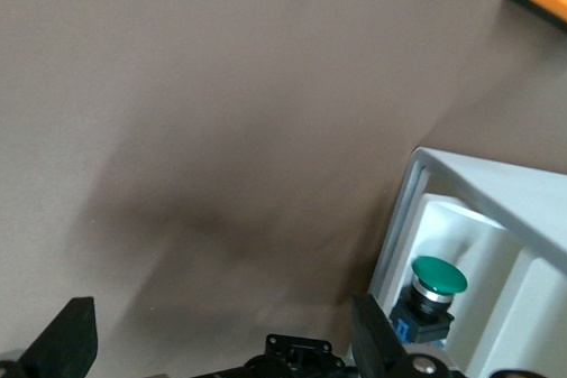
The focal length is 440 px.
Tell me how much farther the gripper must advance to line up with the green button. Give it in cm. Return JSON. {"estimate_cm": 19.8}
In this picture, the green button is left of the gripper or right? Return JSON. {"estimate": "right"}
